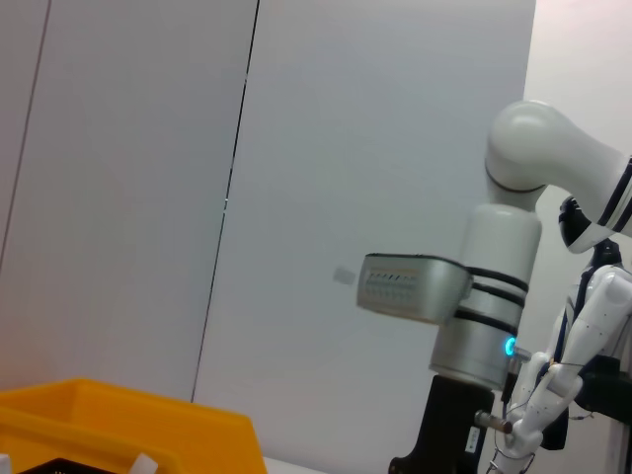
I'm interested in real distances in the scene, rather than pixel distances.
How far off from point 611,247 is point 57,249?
6.386ft

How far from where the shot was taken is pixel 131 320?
0.732m

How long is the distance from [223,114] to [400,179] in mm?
275

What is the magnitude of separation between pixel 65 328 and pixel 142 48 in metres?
0.316

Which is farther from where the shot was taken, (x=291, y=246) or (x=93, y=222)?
(x=291, y=246)

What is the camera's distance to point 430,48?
86.2cm

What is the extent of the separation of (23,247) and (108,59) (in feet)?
0.699

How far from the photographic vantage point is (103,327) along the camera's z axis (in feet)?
2.230

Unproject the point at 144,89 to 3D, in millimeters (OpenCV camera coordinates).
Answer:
(-189, -172, 693)

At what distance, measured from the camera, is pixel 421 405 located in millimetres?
823

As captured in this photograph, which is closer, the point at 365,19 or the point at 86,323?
the point at 86,323

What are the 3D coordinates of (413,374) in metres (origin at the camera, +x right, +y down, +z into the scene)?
(0.142, 0.186, 0.829)

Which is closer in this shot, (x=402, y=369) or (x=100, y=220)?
(x=100, y=220)

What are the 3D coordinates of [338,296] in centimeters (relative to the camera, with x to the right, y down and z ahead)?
(4.1, 8.2, 86.6)

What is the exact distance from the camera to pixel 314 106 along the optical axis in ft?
2.954

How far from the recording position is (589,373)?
1977mm

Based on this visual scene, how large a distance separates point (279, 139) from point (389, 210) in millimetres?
201

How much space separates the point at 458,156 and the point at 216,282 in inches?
15.83

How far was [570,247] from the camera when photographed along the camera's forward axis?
211.3 centimetres

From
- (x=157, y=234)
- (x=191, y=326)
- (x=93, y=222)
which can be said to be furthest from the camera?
(x=191, y=326)

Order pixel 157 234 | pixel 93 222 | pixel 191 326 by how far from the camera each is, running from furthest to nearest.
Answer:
pixel 191 326 → pixel 157 234 → pixel 93 222

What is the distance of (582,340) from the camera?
187.5cm

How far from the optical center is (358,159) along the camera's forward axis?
87.5 cm
